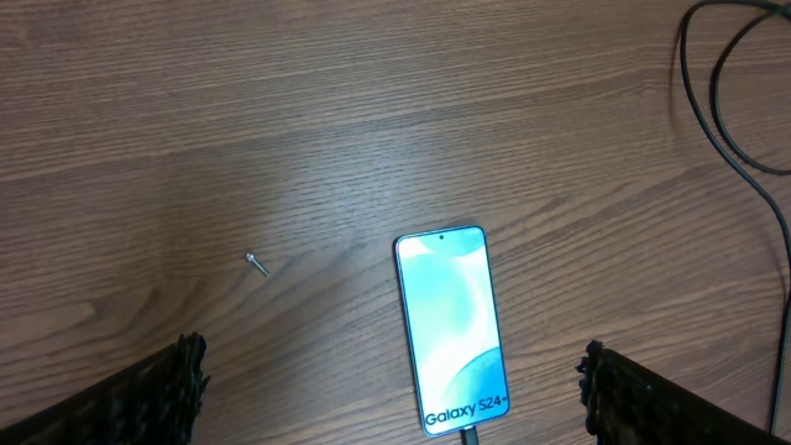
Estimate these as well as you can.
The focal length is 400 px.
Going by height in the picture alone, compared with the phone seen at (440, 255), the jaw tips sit lower.
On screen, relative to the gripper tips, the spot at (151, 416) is lower.
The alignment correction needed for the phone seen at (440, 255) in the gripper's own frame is 35 mm to the right and 89 mm down.
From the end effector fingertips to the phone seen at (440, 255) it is 222 mm.
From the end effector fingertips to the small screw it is 219 mm.
